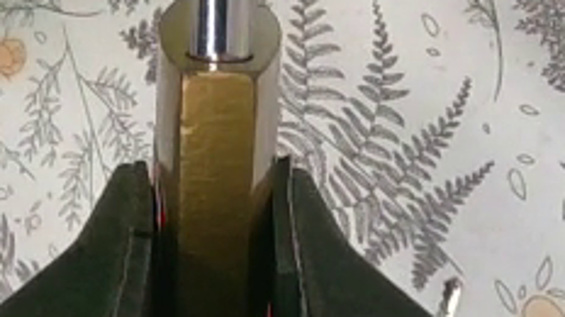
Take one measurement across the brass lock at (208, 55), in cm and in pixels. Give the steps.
True size ~ 1.4 cm
Opposite edges: (161, 54), (278, 57)
Apparent size = sqrt((278 - 161)**2 + (57 - 54)**2) = 117 px
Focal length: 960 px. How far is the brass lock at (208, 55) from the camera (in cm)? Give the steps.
Distance = focal length * true size / apparent size = 960 * 1.4 / 117 = 11.5 cm
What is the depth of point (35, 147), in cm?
40.9
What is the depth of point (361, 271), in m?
0.10
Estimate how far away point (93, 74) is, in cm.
39.7
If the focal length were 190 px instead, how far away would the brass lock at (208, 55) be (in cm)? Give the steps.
Distance = focal length * true size / apparent size = 190 * 1.4 / 117 = 2.3 cm
